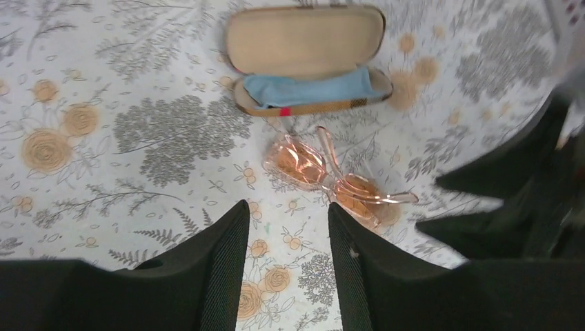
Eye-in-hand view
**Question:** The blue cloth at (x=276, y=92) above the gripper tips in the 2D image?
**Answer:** Yes.

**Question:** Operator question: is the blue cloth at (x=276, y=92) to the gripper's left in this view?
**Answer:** yes

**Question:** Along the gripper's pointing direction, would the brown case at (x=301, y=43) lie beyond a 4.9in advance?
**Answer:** yes

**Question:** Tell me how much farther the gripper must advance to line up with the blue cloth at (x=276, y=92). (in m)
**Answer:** Around 0.157m forward.

